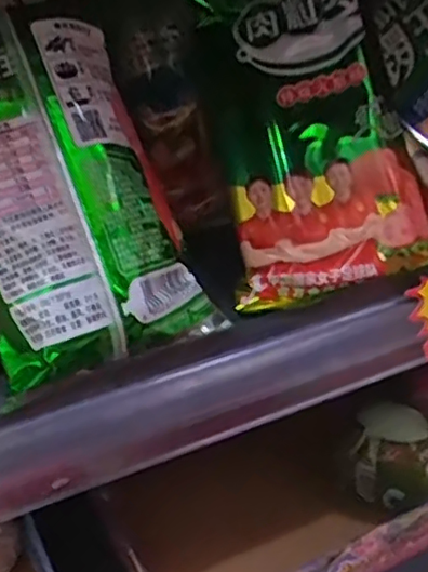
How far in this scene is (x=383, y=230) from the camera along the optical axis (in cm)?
38.1

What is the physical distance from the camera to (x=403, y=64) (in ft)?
1.429

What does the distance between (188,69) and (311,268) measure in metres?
0.152

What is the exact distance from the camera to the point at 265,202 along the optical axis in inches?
15.39

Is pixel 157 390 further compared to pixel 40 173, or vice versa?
pixel 157 390

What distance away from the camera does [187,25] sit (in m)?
0.423

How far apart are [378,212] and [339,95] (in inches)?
2.80

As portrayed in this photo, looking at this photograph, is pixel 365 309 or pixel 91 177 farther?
pixel 365 309

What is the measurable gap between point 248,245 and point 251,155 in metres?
0.056

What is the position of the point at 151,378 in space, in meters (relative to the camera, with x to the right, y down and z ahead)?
(-0.032, 0.048, 0.345)

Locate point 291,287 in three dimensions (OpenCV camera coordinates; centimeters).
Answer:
(4.3, 0.1, 38.3)

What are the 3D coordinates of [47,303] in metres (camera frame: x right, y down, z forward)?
(-0.077, 0.008, 0.305)

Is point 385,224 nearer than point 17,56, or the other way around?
point 17,56

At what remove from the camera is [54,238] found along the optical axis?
0.310 m

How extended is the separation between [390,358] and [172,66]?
0.226 metres

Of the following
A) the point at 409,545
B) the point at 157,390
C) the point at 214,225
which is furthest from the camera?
the point at 409,545

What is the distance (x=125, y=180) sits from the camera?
0.327 m

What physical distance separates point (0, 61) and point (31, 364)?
0.143 meters

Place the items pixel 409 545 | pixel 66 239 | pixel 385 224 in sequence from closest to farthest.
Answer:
pixel 66 239 < pixel 385 224 < pixel 409 545

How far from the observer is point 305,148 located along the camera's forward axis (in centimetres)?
39.6

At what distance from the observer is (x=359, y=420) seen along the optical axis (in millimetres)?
624

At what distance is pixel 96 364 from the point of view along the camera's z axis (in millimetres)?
320

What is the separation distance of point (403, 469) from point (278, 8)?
0.393 meters
